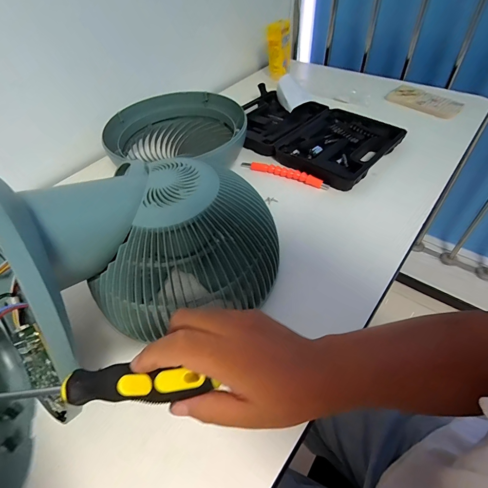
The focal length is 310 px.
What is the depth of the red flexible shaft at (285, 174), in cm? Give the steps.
Edge pixels: (242, 162), (328, 187)
Physical size ≈ 16.3 cm
Size in pixels = √((328 − 242)² + (187 − 162)²) = 90 px
Distance from the camera = focal length × physical size ÷ size in pixels = 310 × 16.3 ÷ 90 = 56.1 cm
